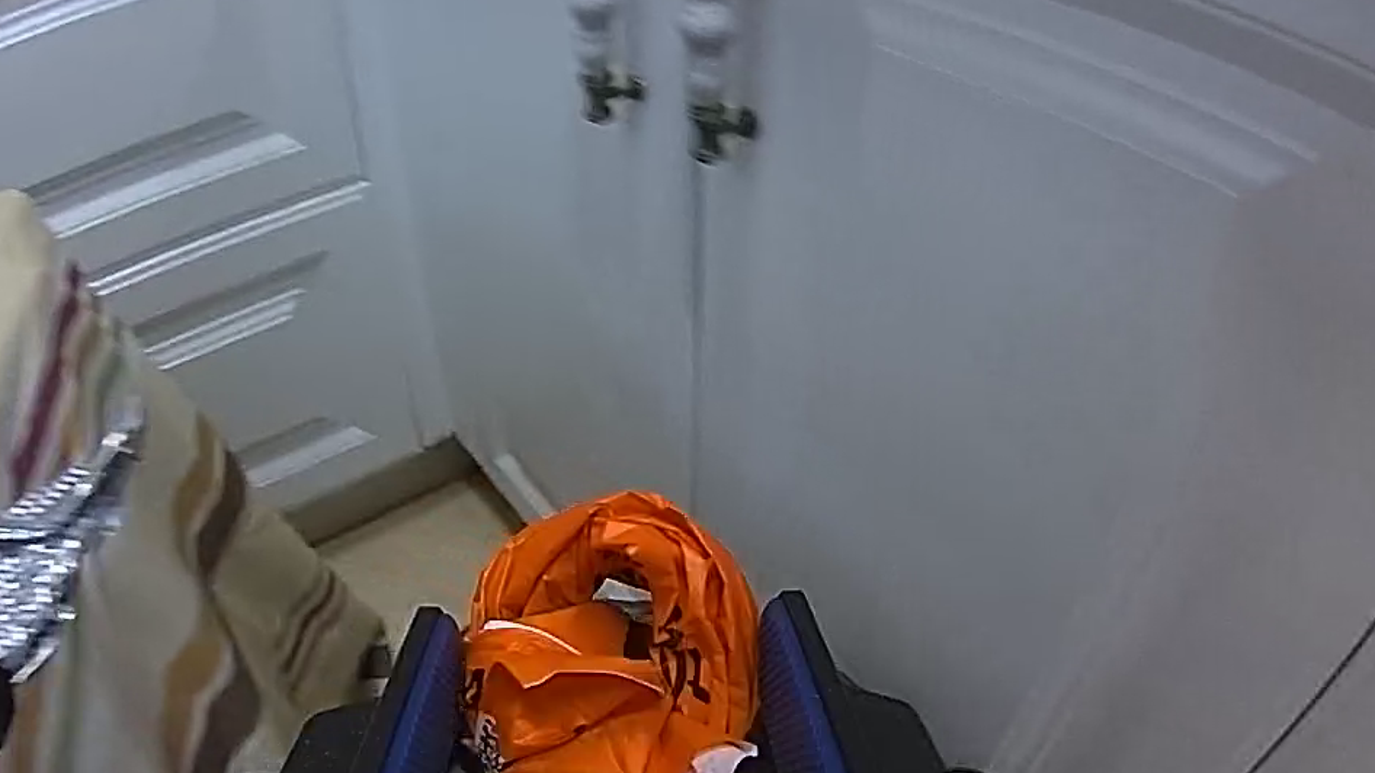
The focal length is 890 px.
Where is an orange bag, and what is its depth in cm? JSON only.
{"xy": [574, 727], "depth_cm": 10.3}
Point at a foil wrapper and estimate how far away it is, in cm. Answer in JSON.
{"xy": [9, 576], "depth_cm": 13.9}
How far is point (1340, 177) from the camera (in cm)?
16.5
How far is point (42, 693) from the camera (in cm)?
23.6
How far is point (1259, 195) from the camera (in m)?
0.190
